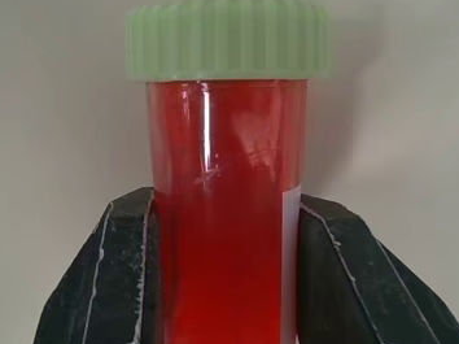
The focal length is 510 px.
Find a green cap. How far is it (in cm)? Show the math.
Location: (205, 36)
Edge pixels: (127, 39), (324, 36)
Span in the image = √((324 − 127)² + (39 − 36)²) = 197 px
Physical span ≈ 3.1 cm
Depth = focal length × physical span ÷ span in the image = 510 × 3.1 ÷ 197 = 8.0 cm
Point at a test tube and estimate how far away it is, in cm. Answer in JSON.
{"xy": [226, 65], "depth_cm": 7.4}
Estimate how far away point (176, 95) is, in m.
0.08
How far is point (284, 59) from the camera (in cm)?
7.5
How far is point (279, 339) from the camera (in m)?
0.09
